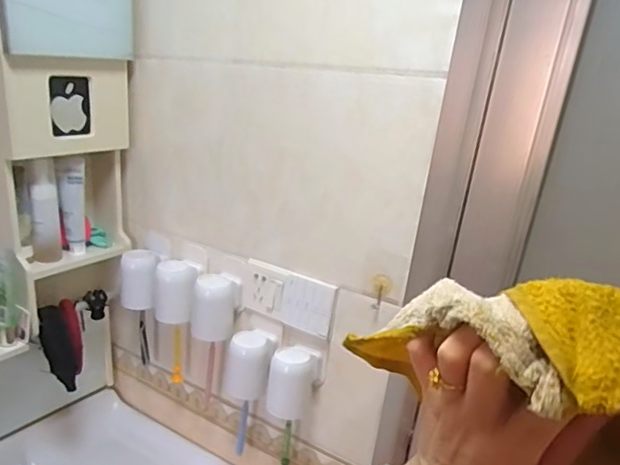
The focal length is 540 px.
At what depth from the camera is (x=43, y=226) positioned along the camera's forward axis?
2.936 feet

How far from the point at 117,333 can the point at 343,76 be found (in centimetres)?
72.9

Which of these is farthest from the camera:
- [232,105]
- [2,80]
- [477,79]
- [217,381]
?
[217,381]

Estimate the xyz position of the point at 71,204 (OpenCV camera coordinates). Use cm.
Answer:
(-42.4, -4.9, 93.3)

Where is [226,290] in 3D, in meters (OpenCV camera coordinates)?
(-0.143, 0.100, 0.899)

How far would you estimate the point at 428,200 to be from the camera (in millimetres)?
730

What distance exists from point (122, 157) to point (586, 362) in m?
0.92

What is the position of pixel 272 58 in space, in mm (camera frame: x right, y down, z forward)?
(-61, -248, 836)

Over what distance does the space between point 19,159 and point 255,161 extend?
364 millimetres

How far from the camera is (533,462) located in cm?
27.2

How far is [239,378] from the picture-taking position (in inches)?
35.49

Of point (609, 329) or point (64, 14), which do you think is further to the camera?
point (64, 14)

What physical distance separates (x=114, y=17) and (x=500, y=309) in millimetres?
859

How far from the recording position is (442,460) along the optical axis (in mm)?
301

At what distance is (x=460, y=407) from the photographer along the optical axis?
11.36 inches

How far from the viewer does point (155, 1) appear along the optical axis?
3.021 ft

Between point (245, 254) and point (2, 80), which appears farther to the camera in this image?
point (245, 254)

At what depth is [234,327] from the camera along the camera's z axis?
950 mm

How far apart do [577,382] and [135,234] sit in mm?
941

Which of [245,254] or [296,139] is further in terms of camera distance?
[245,254]

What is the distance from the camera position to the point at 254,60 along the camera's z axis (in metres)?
0.86

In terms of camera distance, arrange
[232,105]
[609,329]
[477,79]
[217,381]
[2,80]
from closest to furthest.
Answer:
[609,329]
[477,79]
[2,80]
[232,105]
[217,381]

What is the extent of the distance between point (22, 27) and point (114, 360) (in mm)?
693
